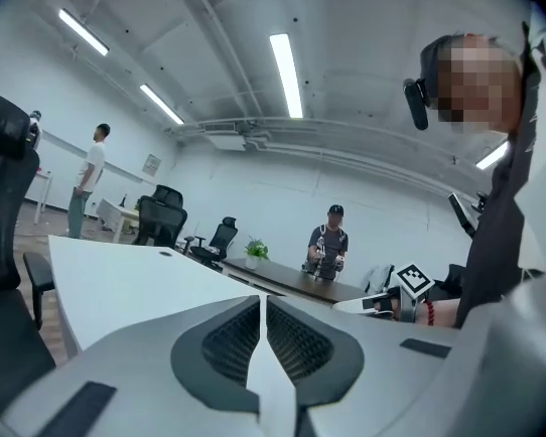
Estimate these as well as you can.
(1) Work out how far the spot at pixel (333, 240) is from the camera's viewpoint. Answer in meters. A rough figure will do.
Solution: 1.59
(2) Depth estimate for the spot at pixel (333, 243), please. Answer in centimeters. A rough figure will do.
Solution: 158
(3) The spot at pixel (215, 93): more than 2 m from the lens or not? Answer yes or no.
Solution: Yes.
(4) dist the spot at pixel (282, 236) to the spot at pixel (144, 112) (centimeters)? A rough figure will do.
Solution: 454
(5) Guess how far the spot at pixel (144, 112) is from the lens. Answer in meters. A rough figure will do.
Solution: 2.61
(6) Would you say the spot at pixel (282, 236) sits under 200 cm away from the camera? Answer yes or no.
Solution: No.
